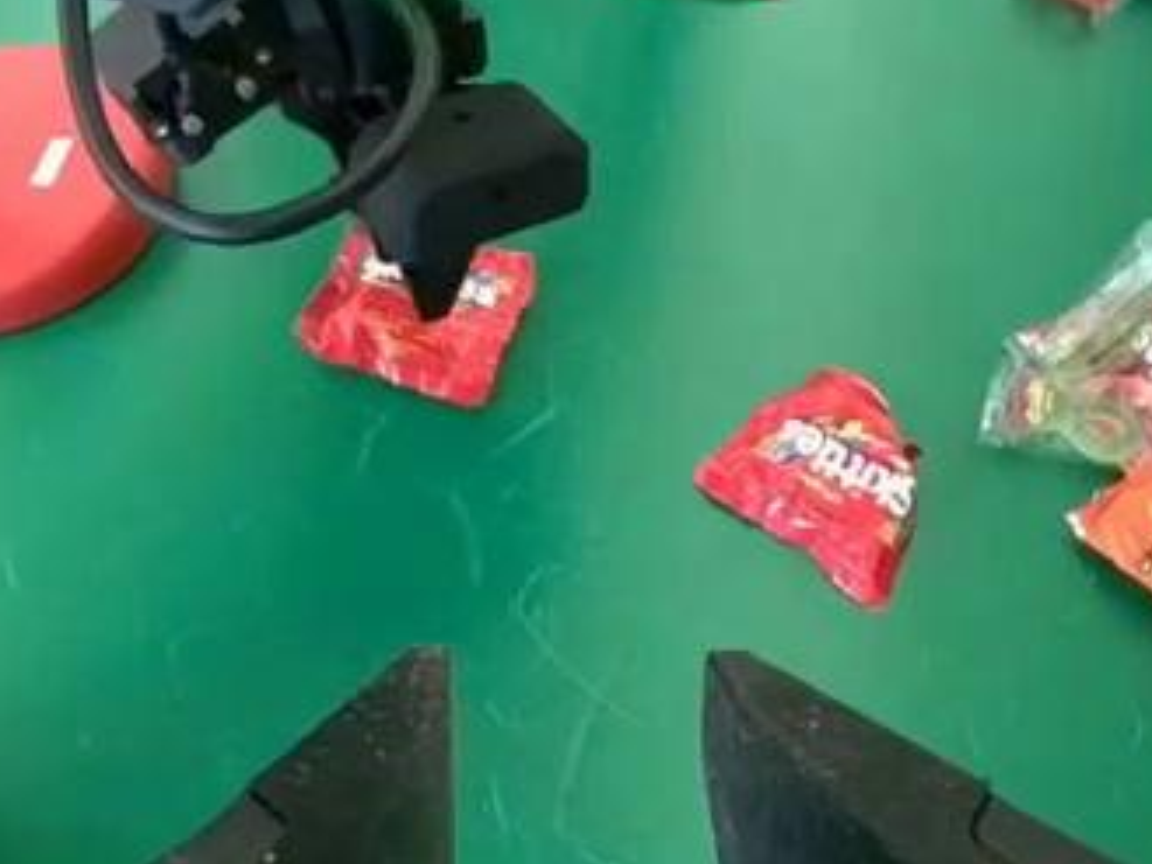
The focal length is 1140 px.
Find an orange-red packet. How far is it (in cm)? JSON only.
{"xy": [1143, 526], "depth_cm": 37.3}
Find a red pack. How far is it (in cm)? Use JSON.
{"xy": [814, 473], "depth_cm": 39.9}
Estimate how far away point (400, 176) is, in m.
0.303
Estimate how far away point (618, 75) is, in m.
0.509
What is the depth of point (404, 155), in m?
0.302
